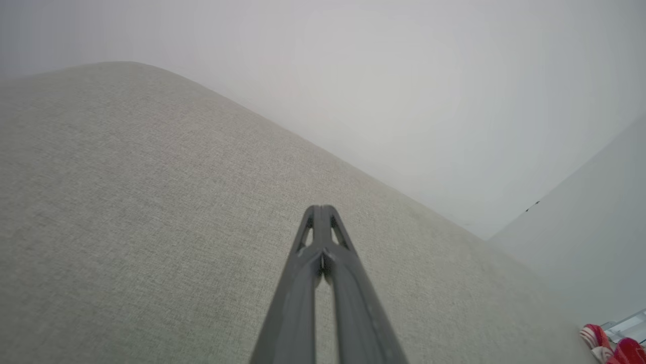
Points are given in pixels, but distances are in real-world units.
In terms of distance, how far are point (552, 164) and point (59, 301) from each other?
95.2cm

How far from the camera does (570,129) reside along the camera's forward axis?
0.608m

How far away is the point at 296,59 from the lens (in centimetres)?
55.3

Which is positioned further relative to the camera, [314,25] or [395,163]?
[395,163]

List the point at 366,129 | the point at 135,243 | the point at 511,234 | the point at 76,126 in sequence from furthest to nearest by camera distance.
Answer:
1. the point at 511,234
2. the point at 366,129
3. the point at 76,126
4. the point at 135,243

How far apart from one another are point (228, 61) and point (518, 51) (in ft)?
2.085

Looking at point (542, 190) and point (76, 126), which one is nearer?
point (76, 126)

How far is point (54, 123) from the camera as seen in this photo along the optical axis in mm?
231

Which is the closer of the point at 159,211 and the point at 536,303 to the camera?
the point at 159,211

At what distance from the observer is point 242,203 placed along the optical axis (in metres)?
0.257

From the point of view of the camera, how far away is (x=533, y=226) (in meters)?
0.773

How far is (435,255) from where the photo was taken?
0.356 metres

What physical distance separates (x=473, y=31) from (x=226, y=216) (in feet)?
1.943

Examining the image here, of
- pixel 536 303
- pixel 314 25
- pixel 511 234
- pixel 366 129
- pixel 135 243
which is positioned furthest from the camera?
pixel 511 234

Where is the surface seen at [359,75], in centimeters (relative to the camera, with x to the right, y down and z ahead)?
(8.6, -22.3, 56.4)

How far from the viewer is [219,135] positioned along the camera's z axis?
33.6 cm

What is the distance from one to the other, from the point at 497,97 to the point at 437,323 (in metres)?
0.549

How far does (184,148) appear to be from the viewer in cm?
28.4

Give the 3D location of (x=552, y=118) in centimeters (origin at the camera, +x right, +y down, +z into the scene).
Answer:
(57.4, -13.8, 59.5)

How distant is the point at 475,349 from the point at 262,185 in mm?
294

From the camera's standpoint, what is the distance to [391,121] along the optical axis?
61.6cm

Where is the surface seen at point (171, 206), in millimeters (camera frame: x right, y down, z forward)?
(-132, 29, 217)

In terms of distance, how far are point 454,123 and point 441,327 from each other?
500 millimetres
